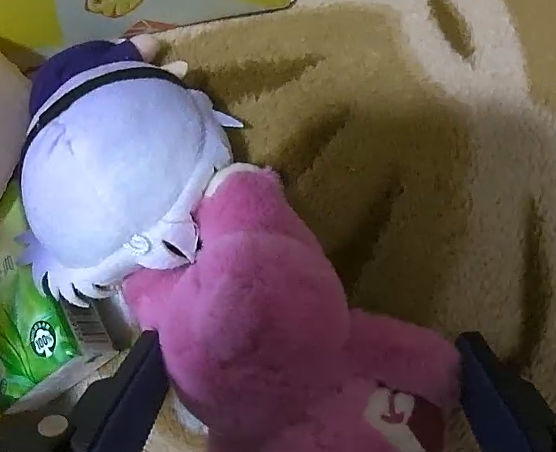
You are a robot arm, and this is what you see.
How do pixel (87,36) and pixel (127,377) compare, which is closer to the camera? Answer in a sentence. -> Pixel (127,377) is nearer.
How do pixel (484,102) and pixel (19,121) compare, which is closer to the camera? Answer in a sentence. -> Pixel (484,102) is nearer.
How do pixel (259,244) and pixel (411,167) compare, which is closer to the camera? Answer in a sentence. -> Pixel (259,244) is nearer.
